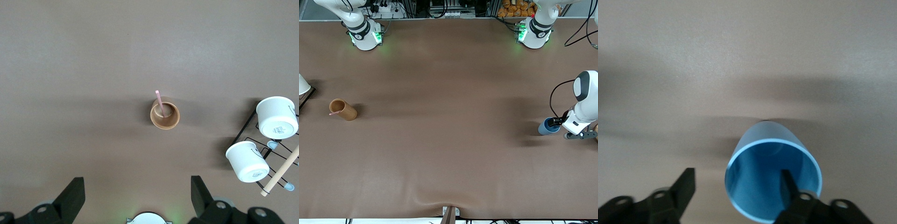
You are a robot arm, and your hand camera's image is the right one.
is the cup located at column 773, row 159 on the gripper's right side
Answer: yes
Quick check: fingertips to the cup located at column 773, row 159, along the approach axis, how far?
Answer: around 80 millimeters
